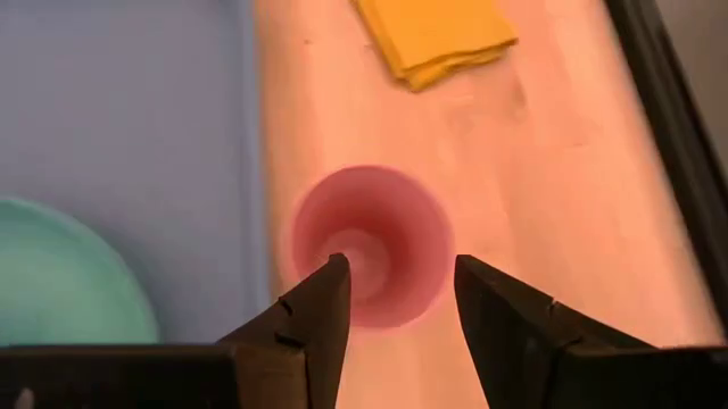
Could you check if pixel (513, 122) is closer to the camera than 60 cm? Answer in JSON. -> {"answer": true}
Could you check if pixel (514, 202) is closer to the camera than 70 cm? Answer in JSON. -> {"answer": true}
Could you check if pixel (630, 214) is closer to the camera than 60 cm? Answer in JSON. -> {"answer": true}
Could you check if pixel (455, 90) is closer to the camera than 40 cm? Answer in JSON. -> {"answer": true}
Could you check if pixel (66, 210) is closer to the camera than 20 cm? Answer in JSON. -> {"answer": false}
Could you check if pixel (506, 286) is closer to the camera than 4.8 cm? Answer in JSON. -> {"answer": false}
